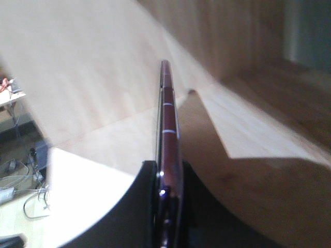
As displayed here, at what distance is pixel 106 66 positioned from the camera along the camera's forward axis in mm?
251

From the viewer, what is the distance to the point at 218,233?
2.51 inches

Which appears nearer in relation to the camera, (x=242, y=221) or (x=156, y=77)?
(x=242, y=221)

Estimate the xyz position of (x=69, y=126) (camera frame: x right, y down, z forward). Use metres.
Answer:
(-0.100, 0.011, 0.264)

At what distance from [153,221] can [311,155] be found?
165 mm

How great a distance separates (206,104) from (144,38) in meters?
0.100

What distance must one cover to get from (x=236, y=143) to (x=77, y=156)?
155 millimetres

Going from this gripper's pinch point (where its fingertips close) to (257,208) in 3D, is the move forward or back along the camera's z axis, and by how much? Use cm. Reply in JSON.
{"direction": "forward", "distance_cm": 4.6}

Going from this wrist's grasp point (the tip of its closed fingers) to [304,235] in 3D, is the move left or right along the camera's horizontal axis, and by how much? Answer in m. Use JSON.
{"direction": "right", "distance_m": 0.079}

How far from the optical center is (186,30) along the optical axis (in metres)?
0.264

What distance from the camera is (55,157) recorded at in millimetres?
263

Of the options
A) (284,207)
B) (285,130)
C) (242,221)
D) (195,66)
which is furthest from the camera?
(195,66)

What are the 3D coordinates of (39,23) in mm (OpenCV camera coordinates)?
(-106, -77, 215)

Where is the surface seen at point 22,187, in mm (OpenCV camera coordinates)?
(-1111, 560, 1989)

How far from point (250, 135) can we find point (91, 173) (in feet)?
0.483

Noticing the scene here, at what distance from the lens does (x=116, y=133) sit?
0.276 metres

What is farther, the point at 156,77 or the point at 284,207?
the point at 156,77

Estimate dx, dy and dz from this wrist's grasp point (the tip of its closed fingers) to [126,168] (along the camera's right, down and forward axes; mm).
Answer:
(-36, 17, 107)

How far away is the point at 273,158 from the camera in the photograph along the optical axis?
0.655ft

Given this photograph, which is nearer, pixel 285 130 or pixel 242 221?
pixel 242 221

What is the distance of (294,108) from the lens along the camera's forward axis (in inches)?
9.79

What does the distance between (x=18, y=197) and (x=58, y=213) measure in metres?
2.075

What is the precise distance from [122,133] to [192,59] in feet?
0.367

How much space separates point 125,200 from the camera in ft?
0.268

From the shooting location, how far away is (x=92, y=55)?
241 mm

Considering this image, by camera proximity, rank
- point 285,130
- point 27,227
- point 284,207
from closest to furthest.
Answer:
point 284,207, point 285,130, point 27,227

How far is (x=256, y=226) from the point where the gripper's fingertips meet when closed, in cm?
7.6
